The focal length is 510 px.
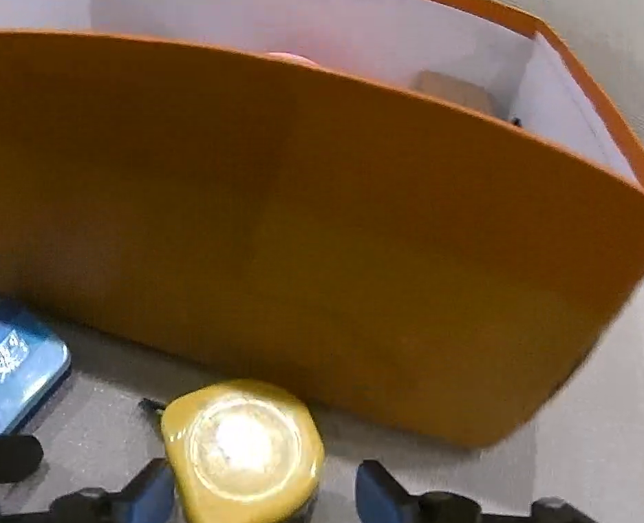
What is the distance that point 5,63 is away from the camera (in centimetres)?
11.6

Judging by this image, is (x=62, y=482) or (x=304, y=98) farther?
(x=62, y=482)

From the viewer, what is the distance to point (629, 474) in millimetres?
179

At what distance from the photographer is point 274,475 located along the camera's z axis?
12.2 cm

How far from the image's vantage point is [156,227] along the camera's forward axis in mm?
142

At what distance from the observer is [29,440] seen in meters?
0.131

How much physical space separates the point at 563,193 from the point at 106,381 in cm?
15.6

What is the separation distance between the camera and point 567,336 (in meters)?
0.131

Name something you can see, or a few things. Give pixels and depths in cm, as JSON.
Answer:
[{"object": "tape measure", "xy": [245, 459], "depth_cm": 12.4}]

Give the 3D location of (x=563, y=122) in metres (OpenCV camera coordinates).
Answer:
(0.105, -0.064, 0.204)

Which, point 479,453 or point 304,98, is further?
point 479,453

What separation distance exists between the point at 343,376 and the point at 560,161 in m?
0.096

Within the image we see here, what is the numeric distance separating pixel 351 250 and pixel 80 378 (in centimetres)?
11.0

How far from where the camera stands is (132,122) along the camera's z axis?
0.122 metres

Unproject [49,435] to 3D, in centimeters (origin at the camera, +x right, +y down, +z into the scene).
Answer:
(-9.2, 5.7, 15.1)

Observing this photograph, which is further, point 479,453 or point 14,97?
point 479,453

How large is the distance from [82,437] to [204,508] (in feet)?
0.216

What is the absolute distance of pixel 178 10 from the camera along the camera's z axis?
31.2 centimetres
